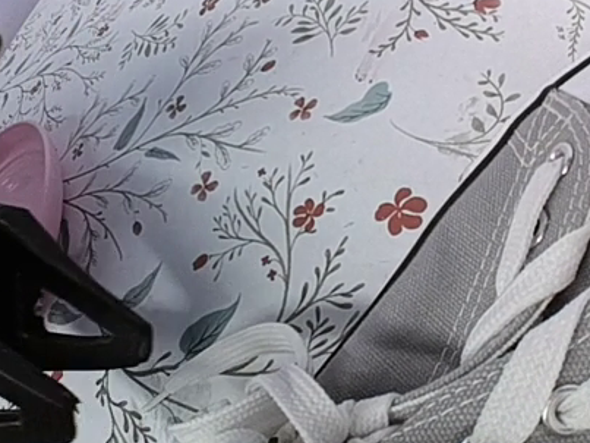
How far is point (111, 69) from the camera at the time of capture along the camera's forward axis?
316 mm

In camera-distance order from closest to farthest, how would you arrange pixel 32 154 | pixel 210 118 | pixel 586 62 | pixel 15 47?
pixel 586 62, pixel 210 118, pixel 32 154, pixel 15 47

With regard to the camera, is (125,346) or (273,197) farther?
(273,197)

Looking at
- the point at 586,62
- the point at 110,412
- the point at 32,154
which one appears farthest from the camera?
the point at 32,154

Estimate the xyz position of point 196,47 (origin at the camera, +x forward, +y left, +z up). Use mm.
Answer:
(268, 55, 99)

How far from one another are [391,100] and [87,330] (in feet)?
0.569

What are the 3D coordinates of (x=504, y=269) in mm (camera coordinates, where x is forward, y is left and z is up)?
(100, -45, -10)

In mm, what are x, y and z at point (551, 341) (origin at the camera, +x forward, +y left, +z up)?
(74, -43, -20)

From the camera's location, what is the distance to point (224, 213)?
0.202m

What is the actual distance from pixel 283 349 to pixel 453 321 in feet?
0.228

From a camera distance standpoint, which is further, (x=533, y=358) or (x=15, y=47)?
(x=15, y=47)

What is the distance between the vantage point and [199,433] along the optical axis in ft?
0.319

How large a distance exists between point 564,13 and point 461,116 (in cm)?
5.9

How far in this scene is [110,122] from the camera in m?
0.286

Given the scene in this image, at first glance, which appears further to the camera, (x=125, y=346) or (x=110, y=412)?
(x=110, y=412)

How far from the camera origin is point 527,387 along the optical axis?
0.239 ft

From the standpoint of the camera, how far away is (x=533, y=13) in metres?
0.162

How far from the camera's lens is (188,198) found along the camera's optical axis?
8.59 inches

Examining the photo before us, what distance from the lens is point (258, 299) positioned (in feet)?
0.577

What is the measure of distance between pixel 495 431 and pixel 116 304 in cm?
12.5

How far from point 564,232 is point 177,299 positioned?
0.150 m

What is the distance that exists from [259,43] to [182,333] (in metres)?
0.144

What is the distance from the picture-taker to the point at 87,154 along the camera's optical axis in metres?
0.285
